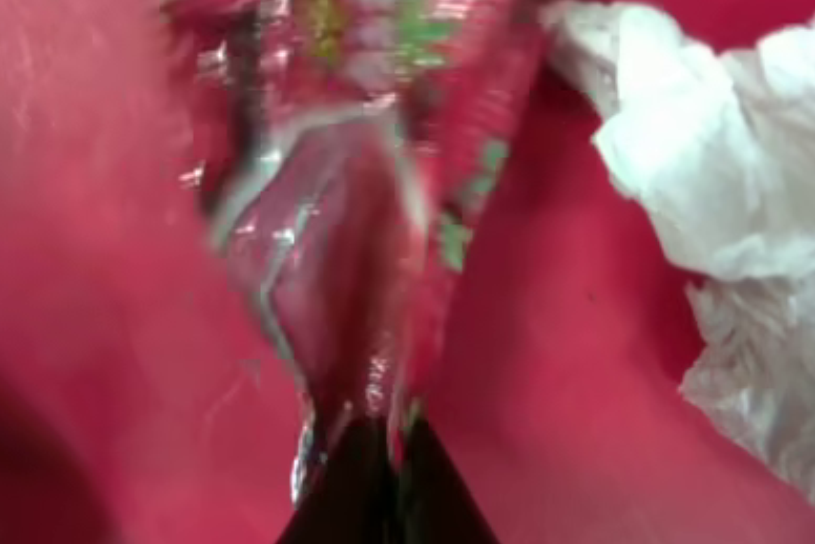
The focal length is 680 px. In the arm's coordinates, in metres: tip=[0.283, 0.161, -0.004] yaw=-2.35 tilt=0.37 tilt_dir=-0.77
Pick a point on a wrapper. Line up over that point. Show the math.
Wrapper: pixel (351, 137)
Where the gripper would land: (387, 436)
Offset right in the image ≈ -0.005 m
Offset up in the image ≈ 0.042 m
Image right, in the arm's axes = (cos(yaw), sin(yaw)) = (cos(-2.35), sin(-2.35)) = (-0.703, -0.711)
Image up, in the arm's axes = (-sin(yaw), cos(yaw)) = (0.711, -0.703)
Move = offset right · image right + offset up · image up = -0.005 · (-0.703, -0.711) + 0.042 · (0.711, -0.703) = (0.033, -0.026) m
New position = tip + move = (0.283, 0.161) + (0.033, -0.026) = (0.316, 0.135) m
Length of the move = √(0.033² + (-0.026)²) = 0.042 m
Lined up to begin with (within 0.02 m)? 0.042 ≥ 0.02, so no
